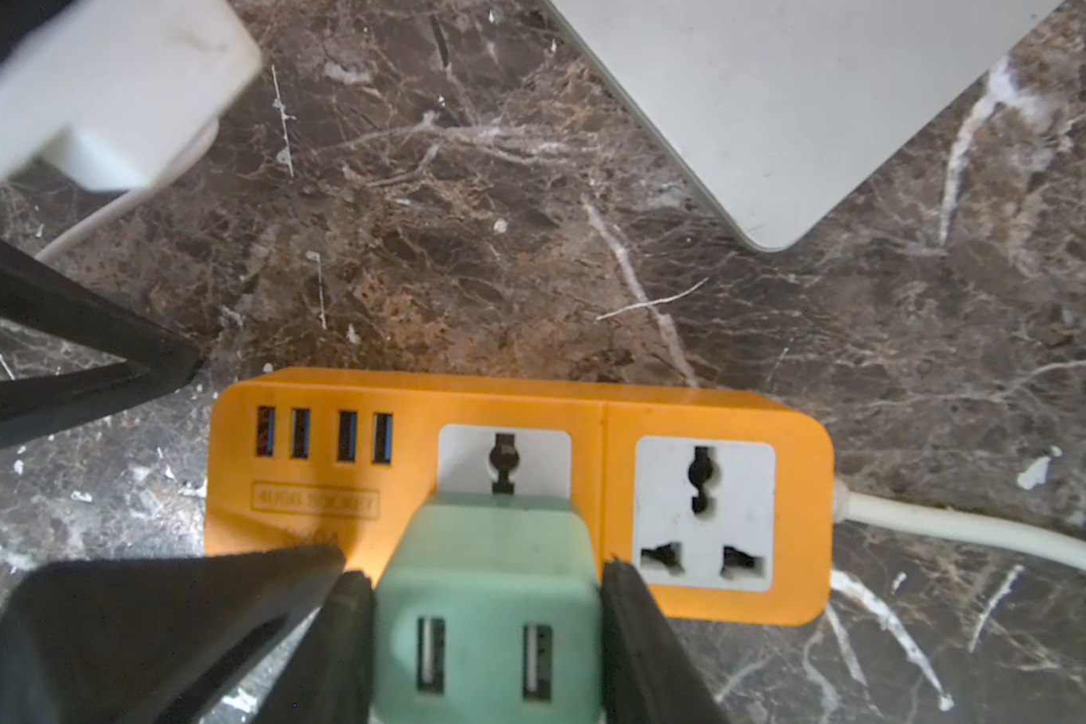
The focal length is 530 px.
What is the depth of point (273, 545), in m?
0.139
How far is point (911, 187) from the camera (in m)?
0.161
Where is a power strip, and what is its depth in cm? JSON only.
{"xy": [693, 476], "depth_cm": 13.5}
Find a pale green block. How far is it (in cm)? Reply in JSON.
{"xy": [492, 565], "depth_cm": 9.3}
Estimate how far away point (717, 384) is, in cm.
16.3
